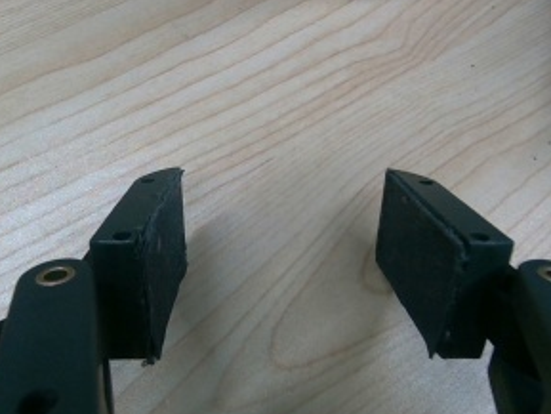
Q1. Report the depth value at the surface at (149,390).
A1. 9.2 cm.

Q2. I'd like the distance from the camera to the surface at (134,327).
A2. 7.1 cm.

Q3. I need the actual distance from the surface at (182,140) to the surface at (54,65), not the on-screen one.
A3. 5.4 cm.

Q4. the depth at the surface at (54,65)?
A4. 13.4 cm.

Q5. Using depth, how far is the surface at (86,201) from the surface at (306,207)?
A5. 6.1 cm.

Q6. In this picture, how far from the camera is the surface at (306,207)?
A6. 11.6 cm.

